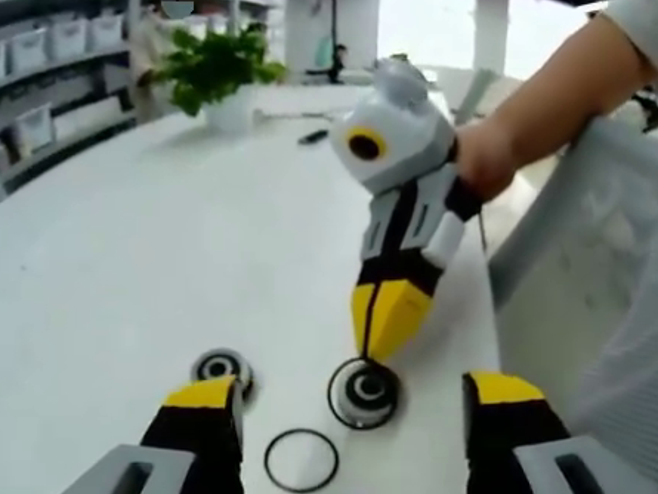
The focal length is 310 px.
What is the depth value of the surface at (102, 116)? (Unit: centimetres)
about 186.0 centimetres
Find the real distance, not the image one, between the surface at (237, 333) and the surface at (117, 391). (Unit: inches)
about 4.5 inches
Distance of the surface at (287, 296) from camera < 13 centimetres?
nope
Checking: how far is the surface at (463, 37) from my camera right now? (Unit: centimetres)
about 367.9 centimetres
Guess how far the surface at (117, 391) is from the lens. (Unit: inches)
about 7.2 inches
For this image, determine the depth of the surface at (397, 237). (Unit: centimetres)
about 21.0 centimetres
